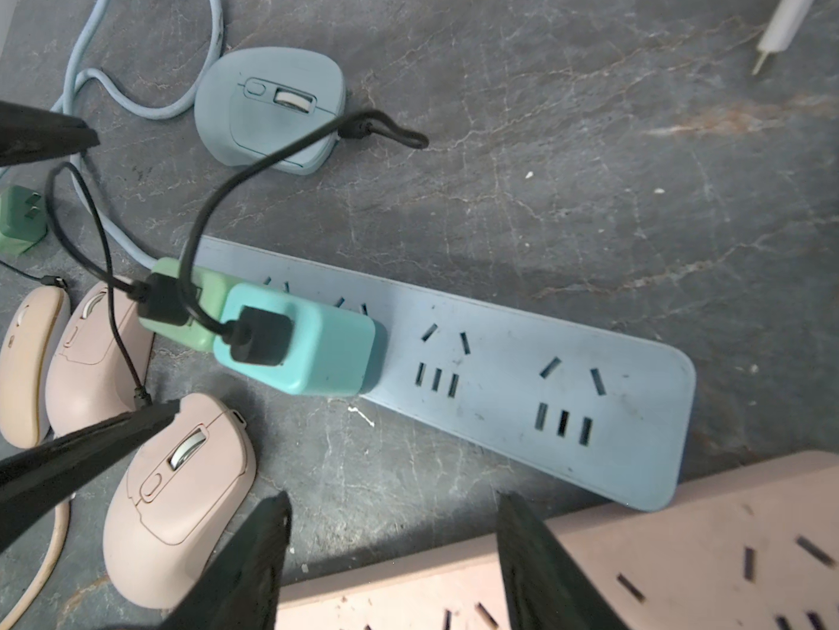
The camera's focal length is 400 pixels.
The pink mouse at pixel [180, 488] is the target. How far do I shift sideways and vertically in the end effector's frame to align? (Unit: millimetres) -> 99 mm to the left / 72 mm down
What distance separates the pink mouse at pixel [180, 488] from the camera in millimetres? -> 184 mm
